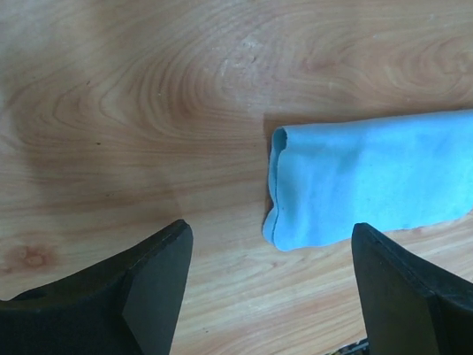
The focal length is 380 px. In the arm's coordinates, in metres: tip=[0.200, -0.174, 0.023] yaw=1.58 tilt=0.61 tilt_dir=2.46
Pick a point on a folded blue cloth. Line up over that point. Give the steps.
Folded blue cloth: at (397, 171)
Where the gripper would land: (255, 206)
Offset right in the image ≈ 0.073 m
Offset up in the image ≈ 0.006 m
Image right, in the arm's axes = (cos(yaw), sin(yaw)) = (cos(1.58), sin(1.58)) = (-0.009, 1.000)
Image up, in the arm's axes = (-sin(yaw), cos(yaw)) = (-1.000, -0.009)
Move = offset right × image right + offset up × image up = 0.073 × (-0.009, 1.000) + 0.006 × (-1.000, -0.009) = (-0.007, 0.073) m
Goal = tip + move = (0.200, -0.174) + (-0.007, 0.073) = (0.193, -0.101) m
Length of the move = √((-0.007)² + 0.073²) = 0.073 m
Lined up before moving (within 0.02 m)? 0.073 ≥ 0.02, so no
